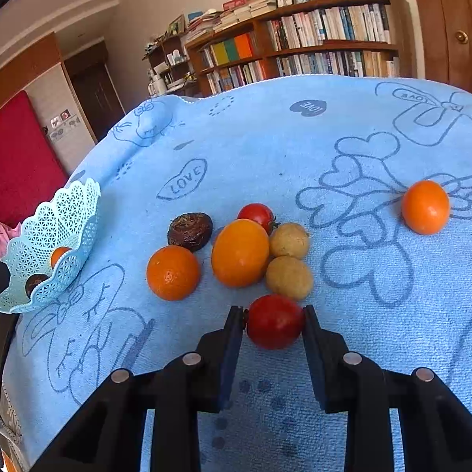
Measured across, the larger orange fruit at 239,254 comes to 1.4 inches.
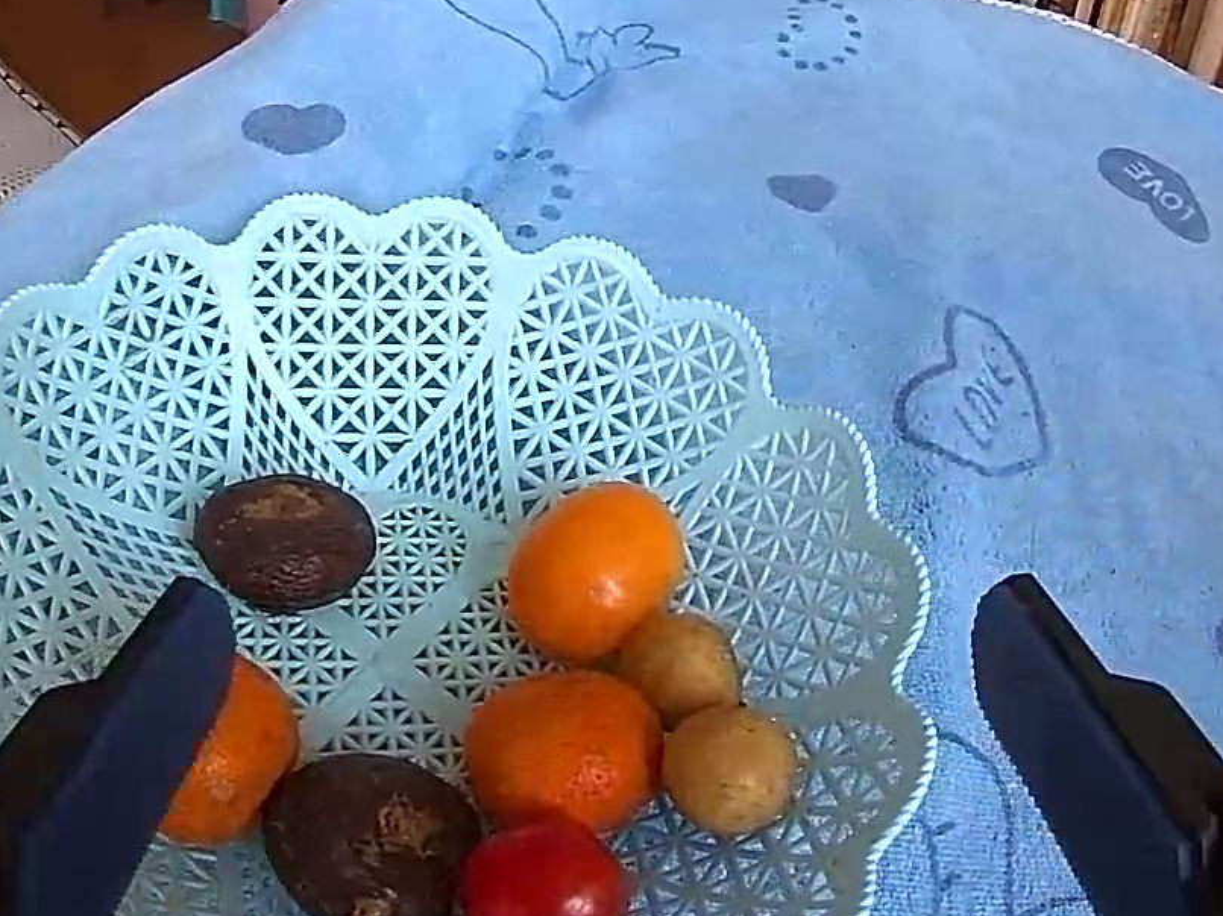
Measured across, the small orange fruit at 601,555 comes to 1.7 inches.
